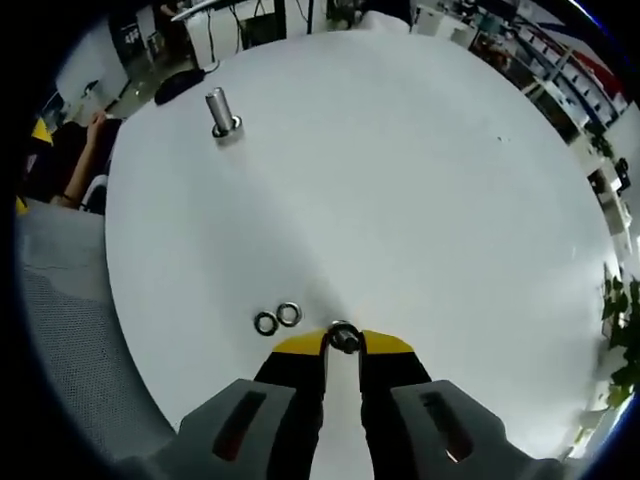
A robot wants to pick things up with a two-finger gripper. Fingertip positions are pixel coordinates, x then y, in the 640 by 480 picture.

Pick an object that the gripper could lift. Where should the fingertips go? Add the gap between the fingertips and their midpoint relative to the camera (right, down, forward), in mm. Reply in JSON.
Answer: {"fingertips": [[205, 122], [237, 105]], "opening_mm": 38, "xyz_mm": [-117, -130, 166]}

